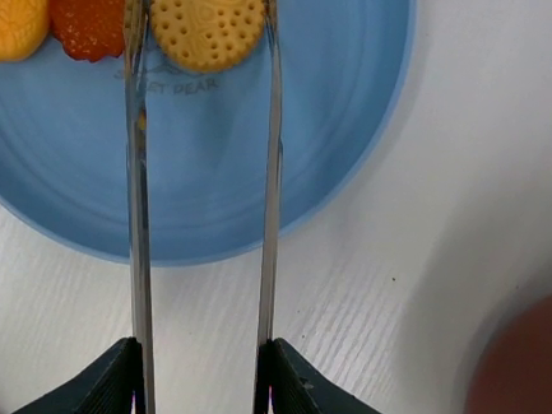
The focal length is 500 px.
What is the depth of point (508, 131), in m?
0.23
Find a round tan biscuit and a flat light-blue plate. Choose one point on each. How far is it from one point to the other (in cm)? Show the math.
Round tan biscuit: at (208, 15), depth ≈ 20.5 cm
Flat light-blue plate: at (328, 158), depth ≈ 21.7 cm
Offset in the image plane ≈ 7.7 cm
Depth offset = 21.7 - 20.5 = 1.2 cm
Total distance = √(offset in the image plane² + depth offset²) = √(7.7² + 1.2²) = 7.8 cm
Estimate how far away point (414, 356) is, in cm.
24.4
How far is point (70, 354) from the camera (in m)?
0.24
